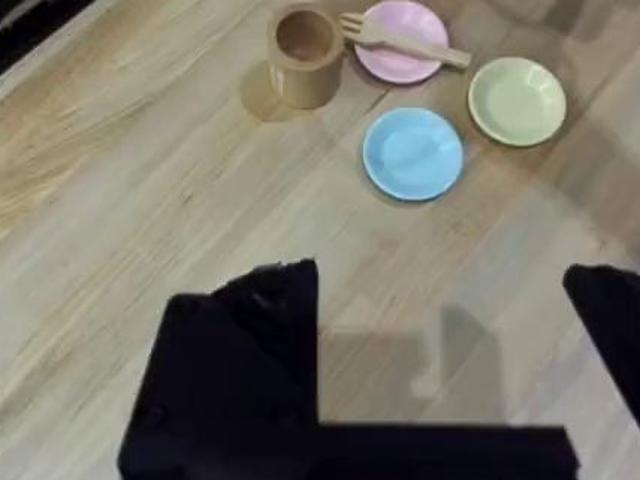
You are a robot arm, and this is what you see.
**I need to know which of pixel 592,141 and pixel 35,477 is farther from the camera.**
pixel 592,141

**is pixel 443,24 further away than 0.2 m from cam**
yes

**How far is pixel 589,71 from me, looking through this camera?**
0.464 m

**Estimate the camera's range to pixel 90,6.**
0.465 m

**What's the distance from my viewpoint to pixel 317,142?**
0.438 m

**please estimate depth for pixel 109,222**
0.415 m

